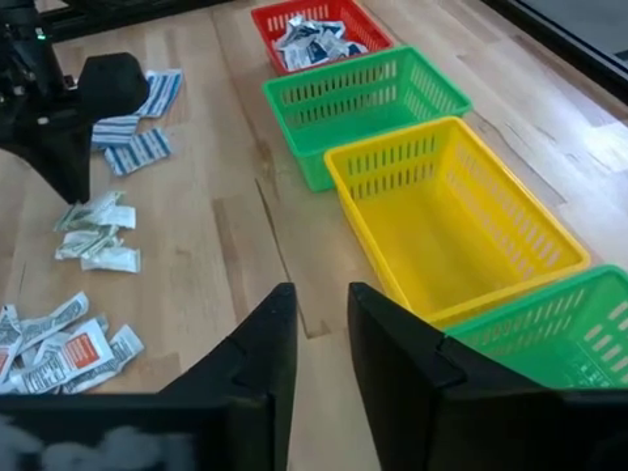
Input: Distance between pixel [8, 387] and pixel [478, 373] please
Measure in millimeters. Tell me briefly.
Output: Pixel [8, 387] and pixel [478, 373] are 321 mm apart.
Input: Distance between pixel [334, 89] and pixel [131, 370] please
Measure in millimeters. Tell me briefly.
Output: Pixel [334, 89] and pixel [131, 370] are 301 mm apart.
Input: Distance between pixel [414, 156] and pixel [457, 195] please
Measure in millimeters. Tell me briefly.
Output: Pixel [414, 156] and pixel [457, 195] are 47 mm apart.
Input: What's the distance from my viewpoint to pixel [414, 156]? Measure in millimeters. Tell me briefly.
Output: The distance between the lens and pixel [414, 156] is 346 mm.
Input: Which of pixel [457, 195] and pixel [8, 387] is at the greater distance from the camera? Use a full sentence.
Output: Given pixel [457, 195] and pixel [8, 387], the farther one from the lens is pixel [457, 195].
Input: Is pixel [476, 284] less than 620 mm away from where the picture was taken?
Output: yes
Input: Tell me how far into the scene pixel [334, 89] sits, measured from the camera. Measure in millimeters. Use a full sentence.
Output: The distance from the camera to pixel [334, 89] comes out to 411 mm.
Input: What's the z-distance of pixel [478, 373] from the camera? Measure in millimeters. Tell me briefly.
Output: The camera depth at pixel [478, 373] is 63 mm.
